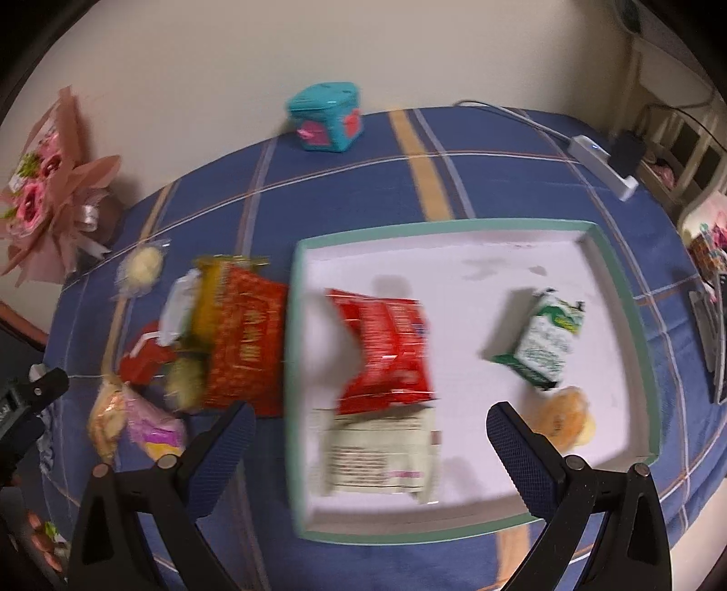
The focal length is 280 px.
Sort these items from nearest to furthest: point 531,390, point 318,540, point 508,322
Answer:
point 318,540
point 531,390
point 508,322

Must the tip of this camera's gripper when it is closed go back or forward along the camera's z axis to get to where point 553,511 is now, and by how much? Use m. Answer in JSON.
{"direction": "back", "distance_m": 0.079}

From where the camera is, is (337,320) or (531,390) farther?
(337,320)

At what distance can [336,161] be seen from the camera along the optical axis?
31.5cm

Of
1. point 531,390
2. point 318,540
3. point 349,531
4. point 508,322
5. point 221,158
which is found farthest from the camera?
point 221,158

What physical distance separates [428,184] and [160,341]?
0.302 meters

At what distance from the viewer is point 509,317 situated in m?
0.206

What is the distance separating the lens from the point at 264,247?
27.2 cm

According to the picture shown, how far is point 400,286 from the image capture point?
230 mm

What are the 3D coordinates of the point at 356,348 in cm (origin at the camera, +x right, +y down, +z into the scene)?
(-0.9, 2.2, 21.4)

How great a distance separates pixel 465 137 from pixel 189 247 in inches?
15.56

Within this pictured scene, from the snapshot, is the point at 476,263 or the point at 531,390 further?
the point at 476,263

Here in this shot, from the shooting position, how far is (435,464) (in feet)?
0.526

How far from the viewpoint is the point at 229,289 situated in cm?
20.3

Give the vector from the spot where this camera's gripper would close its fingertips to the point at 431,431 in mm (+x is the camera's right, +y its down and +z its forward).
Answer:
(41, 37, 43)

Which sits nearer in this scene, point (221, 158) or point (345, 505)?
point (345, 505)

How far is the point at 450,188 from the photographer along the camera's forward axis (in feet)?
0.882

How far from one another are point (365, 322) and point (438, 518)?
0.148 m

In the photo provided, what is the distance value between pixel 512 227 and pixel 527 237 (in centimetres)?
2.3

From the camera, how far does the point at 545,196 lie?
0.253 meters

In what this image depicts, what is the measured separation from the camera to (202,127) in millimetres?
325

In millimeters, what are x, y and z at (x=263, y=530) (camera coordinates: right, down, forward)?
(-84, 168, 165)

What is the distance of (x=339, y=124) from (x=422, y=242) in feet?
0.662

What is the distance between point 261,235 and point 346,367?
178 mm

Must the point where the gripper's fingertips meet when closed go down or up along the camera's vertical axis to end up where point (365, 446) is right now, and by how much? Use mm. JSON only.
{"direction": "down", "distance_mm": 45}

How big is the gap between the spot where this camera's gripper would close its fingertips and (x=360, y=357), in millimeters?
83

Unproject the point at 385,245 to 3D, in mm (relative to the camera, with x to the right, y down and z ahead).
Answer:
(15, -65, 238)
